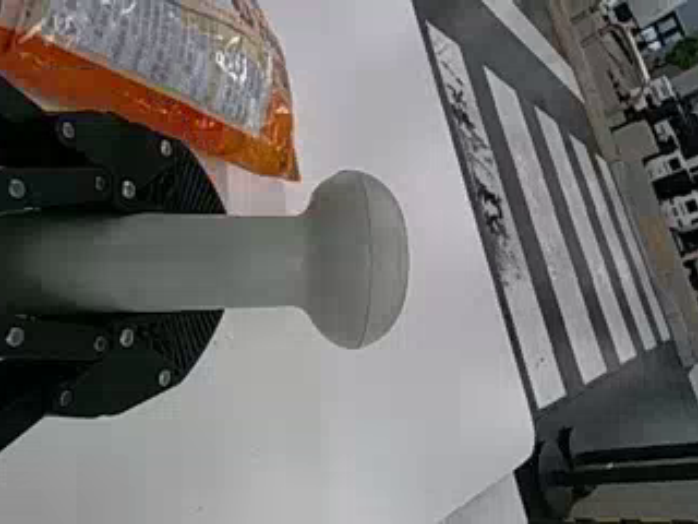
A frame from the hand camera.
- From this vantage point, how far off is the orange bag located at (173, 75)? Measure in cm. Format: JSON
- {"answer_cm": 24.9}
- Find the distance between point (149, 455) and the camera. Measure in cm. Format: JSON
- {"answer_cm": 23.8}
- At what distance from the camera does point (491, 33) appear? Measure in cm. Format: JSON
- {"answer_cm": 374.5}
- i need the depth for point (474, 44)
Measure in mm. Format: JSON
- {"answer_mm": 3336}
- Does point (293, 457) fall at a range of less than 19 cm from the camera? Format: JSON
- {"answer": false}
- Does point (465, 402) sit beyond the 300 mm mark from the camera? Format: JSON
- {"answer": true}
